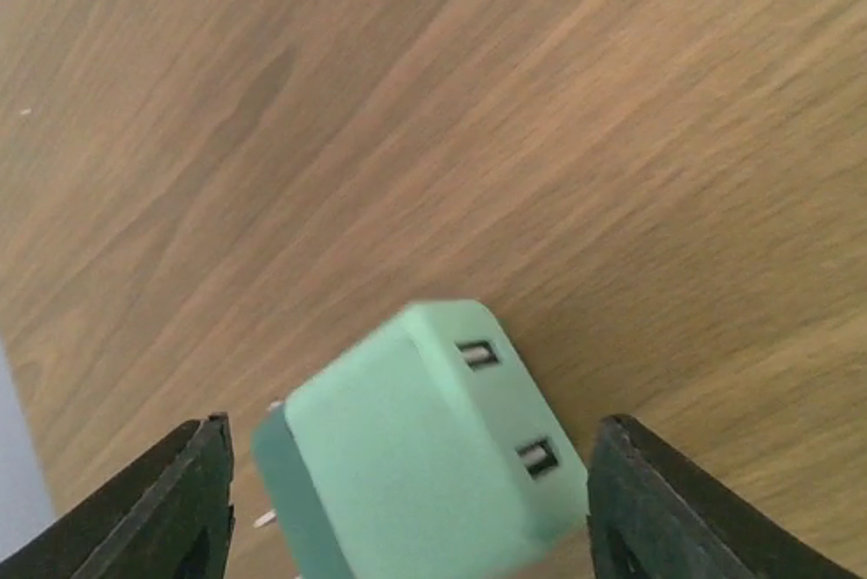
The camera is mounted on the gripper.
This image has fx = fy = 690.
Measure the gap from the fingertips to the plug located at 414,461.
0.7 centimeters

